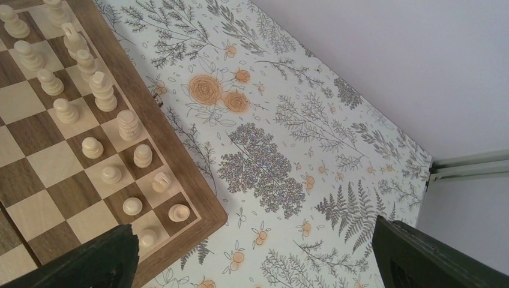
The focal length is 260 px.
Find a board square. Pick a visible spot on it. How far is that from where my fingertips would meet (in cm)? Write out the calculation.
Where the fingertips would meet: pixel (260, 237), depth ≈ 9.5 cm
Board square: pixel (73, 193), depth ≈ 21.6 cm
Forward = object depth − fingertip depth = 21.6 − 9.5 = 12.1 cm
Right of the fingertips ≈ -15.6 cm
Down from the fingertips ≈ 0.6 cm
Total distance = √(forward² + right² + down²) = √(12.1² + (-15.6)² + 0.6²) = 19.8 cm
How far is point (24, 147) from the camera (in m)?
0.210
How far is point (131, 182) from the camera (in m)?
0.235
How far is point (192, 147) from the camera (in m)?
0.289
